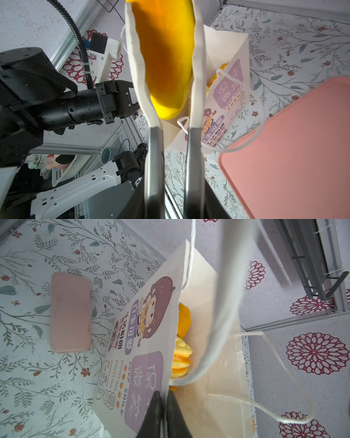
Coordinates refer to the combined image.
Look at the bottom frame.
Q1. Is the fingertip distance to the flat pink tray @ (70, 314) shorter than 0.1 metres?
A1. nope

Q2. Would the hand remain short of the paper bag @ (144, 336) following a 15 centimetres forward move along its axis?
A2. nope

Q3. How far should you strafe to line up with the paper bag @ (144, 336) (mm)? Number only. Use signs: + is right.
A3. -23

